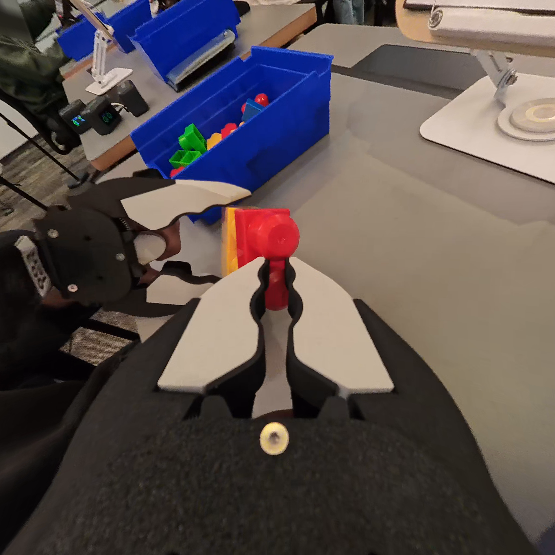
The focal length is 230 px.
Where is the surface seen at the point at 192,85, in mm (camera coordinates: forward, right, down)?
(638, -232, -527)

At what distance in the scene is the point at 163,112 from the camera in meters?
0.41

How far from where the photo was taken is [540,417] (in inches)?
6.76

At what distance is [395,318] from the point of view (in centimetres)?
23.4

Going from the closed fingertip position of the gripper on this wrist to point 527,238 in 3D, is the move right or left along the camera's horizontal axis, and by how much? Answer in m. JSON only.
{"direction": "right", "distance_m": 0.251}

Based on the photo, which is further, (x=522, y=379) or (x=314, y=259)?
(x=314, y=259)

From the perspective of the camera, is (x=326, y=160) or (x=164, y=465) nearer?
(x=164, y=465)

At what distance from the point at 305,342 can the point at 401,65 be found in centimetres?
60.1

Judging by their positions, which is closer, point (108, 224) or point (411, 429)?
point (411, 429)

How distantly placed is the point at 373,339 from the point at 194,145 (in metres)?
0.48

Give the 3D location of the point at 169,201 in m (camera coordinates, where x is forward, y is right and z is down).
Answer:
(0.171, -0.079, -0.056)

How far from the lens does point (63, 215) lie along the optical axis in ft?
0.52

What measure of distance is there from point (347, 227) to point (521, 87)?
1.024 ft

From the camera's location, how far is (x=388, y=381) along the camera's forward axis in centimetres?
6.5

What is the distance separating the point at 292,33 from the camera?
0.66 meters

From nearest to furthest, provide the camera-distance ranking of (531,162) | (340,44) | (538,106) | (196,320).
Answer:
1. (196,320)
2. (531,162)
3. (538,106)
4. (340,44)

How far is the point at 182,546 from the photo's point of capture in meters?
0.04

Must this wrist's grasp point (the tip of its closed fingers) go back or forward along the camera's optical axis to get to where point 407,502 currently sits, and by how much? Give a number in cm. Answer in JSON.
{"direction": "back", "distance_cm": 10.2}

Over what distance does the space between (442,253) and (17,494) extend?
480 mm

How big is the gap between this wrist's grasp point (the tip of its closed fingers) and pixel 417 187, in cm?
26.3

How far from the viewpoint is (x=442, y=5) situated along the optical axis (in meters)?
0.23

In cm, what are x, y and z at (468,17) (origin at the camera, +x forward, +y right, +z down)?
(20.5, 16.7, -22.9)

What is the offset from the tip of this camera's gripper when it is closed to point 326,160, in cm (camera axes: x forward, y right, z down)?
(23.3, 8.0, -17.9)

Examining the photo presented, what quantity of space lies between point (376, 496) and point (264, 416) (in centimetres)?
21.0

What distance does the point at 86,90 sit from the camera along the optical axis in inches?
38.09

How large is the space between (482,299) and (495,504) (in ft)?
0.77

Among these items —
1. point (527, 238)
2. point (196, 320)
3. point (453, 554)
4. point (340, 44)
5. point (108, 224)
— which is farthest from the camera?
point (340, 44)
